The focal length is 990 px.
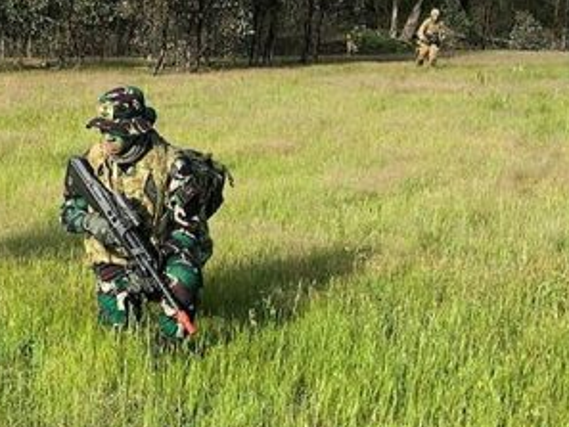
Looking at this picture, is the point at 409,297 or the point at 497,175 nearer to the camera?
the point at 409,297

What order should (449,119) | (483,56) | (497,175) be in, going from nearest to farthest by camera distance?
(497,175), (449,119), (483,56)

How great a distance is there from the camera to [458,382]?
5.14 m

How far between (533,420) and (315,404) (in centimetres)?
95

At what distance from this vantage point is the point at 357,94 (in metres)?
22.4

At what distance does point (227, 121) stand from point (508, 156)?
18.4ft

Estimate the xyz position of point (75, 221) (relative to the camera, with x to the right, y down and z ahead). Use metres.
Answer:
(-1.15, 0.04, 5.40)

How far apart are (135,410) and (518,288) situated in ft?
11.0

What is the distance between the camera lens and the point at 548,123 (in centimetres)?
1691

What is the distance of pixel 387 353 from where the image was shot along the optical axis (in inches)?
215

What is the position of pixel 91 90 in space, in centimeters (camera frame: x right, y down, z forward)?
(-457, -293, 2324)

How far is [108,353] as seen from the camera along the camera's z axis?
206 inches

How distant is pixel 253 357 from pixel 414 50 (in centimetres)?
4322

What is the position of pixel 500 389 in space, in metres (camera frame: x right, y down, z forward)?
(1.02, 0.85, 5.07)

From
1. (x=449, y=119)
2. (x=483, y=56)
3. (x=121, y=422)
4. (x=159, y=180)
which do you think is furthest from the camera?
(x=483, y=56)

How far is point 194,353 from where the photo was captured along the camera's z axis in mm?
5275

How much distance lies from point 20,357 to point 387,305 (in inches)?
93.3

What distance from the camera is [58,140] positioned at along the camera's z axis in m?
14.7

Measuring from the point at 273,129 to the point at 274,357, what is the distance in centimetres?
1148

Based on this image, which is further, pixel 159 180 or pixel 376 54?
pixel 376 54

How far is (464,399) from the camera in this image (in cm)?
491

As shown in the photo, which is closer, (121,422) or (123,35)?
(121,422)

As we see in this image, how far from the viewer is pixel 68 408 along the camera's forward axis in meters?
4.63
